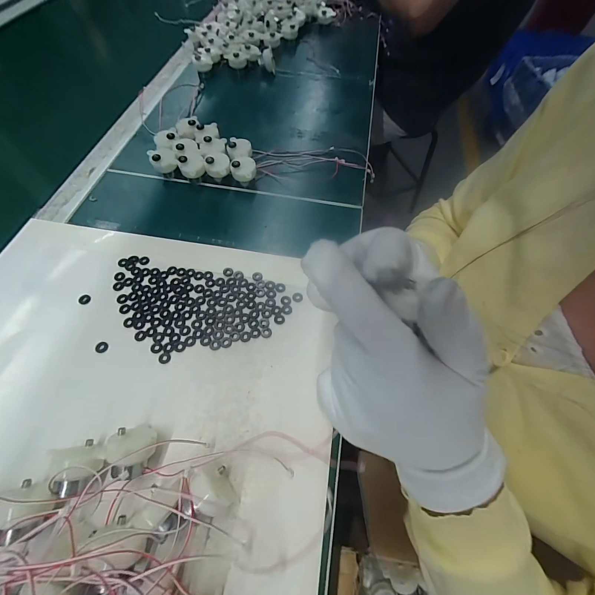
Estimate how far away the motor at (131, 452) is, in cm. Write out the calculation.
Edge pixels: (131, 428), (131, 480)
Physical size ≈ 3.9 cm
Size in pixels = 480 − 428 = 52 px
Focal length ≈ 280 px
Depth = focal length × physical size / size in pixels = 280 × 3.9 / 52 = 21.0 cm
